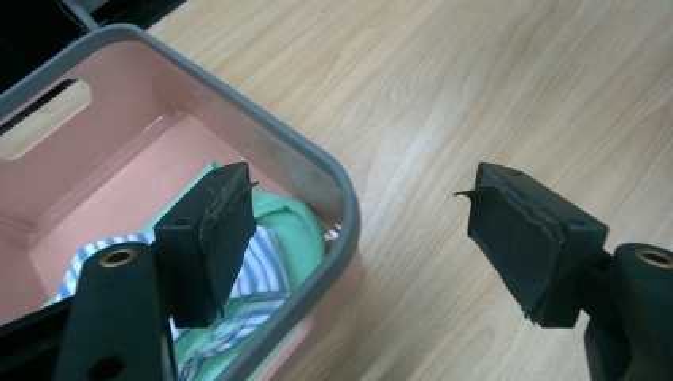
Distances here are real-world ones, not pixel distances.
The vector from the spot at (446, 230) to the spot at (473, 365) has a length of 0.077 m.
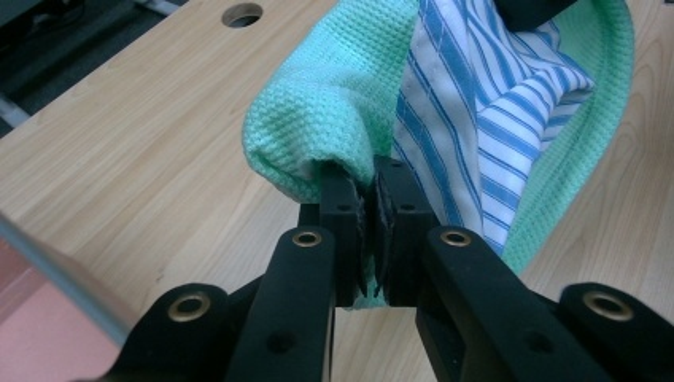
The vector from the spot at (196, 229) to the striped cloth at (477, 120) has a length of 0.225 m.
